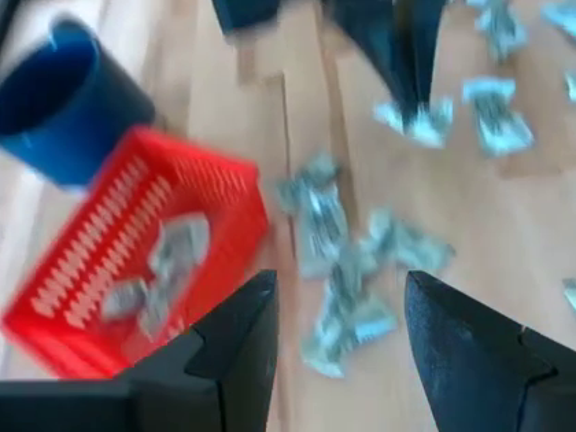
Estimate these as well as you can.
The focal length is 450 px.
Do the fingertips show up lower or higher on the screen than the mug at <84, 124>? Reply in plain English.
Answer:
The fingertips are lower in the photo.
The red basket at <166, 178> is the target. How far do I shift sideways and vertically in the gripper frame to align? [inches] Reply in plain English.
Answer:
The in-plane displacement from the gripper axis to the red basket at <166, 178> amounts to 4.4 inches to the left and 1.3 inches down.
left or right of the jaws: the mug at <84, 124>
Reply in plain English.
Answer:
Horizontally, the mug at <84, 124> is offset from the gripper to the left.
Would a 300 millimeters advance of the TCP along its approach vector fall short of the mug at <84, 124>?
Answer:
No
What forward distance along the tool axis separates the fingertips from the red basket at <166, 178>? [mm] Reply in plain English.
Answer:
Projected onto the approach axis, the distance from the fingertips to the red basket at <166, 178> comes to 219 millimeters.
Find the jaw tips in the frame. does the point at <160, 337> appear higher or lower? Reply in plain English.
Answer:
In the frame, the point at <160, 337> appears lower than the jaw tips.
